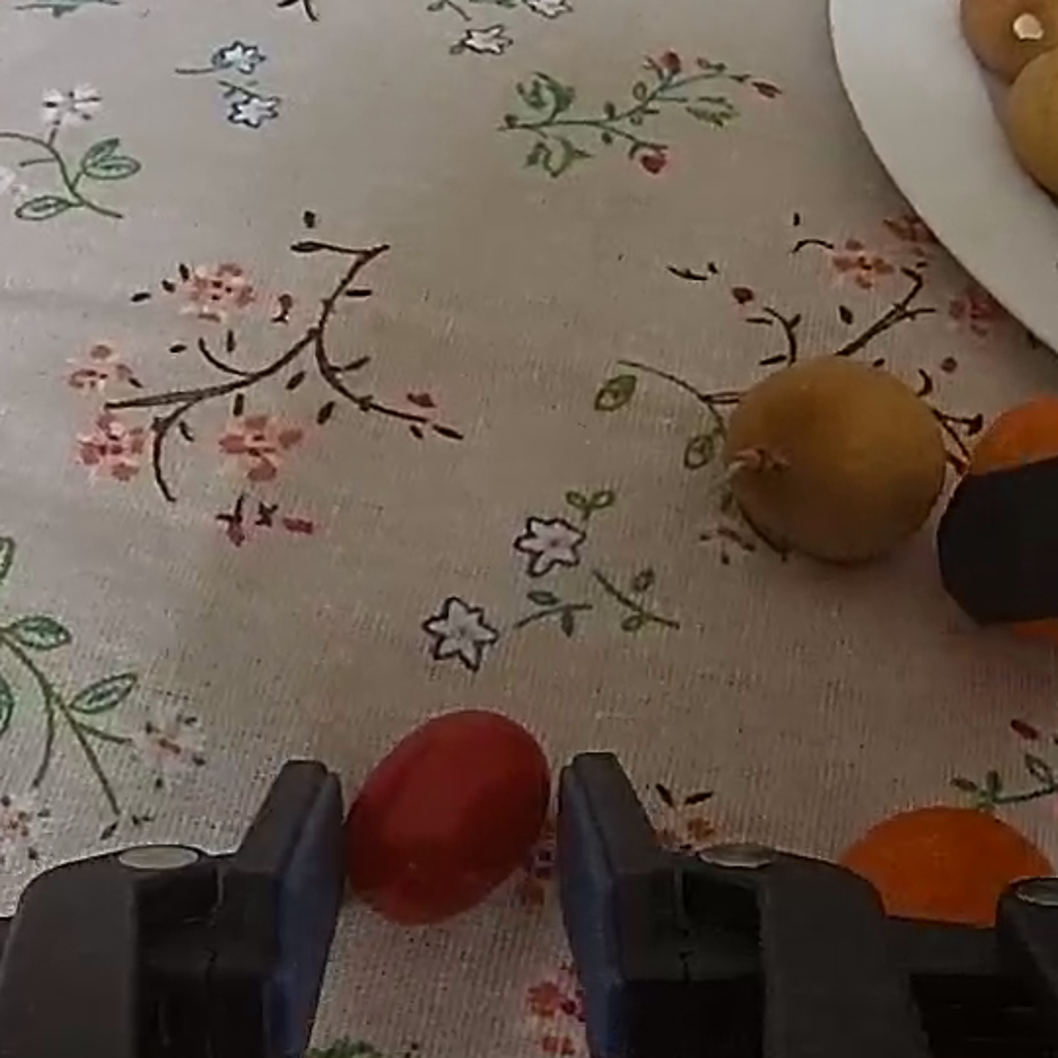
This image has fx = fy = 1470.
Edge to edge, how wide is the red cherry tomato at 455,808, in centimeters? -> 1.9
